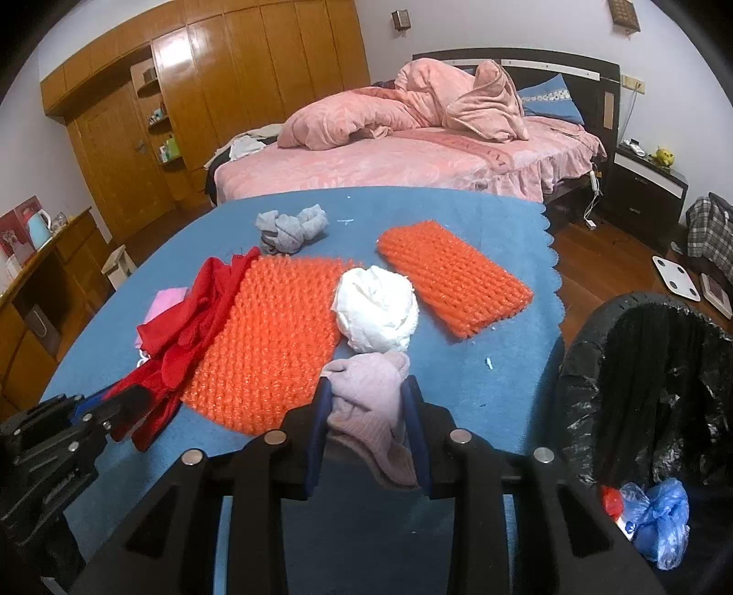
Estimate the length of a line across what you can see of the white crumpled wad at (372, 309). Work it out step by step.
Physical size ~ 5.2 cm
Endpoints: (332, 309), (418, 309)
Size in pixels = 418 - 332 = 86 px
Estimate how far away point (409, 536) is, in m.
0.098
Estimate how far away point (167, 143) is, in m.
1.970
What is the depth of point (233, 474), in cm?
6.4
